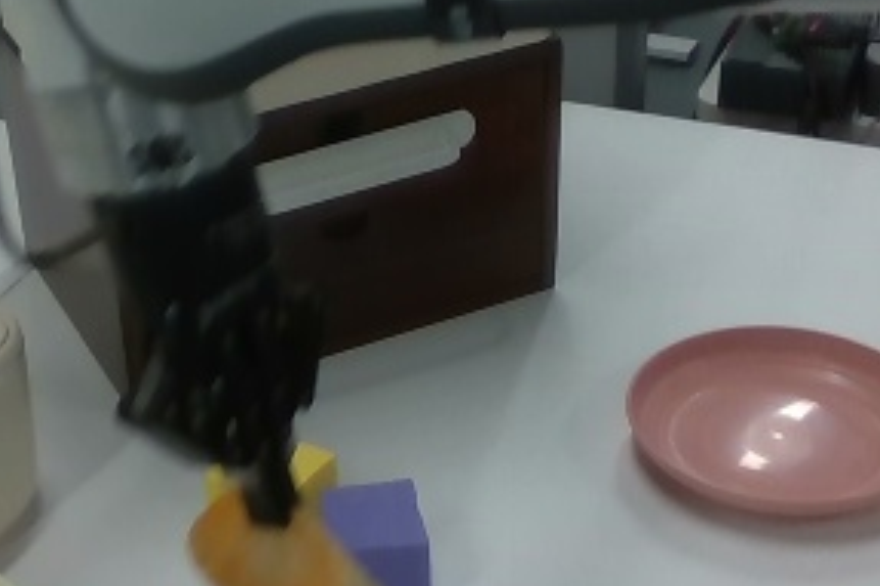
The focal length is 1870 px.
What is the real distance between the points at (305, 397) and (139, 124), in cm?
17.1
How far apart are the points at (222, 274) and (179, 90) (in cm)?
14.9
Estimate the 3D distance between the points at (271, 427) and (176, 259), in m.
0.11
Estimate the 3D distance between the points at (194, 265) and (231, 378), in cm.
6.1
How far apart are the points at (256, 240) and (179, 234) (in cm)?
3.6
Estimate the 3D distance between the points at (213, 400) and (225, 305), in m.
0.05
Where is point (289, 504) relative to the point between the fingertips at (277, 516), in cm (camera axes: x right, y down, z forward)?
0.5, -0.6, -0.6
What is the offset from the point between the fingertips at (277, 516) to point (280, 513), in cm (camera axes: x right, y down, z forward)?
0.1, -0.3, -1.4
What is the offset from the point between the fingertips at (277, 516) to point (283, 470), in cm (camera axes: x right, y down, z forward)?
0.2, -2.3, -1.4
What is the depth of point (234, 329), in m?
0.81
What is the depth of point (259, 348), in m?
0.83
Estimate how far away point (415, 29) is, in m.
0.61
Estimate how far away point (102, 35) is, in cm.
63.4
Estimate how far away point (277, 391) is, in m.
0.83
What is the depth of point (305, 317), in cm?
85.6
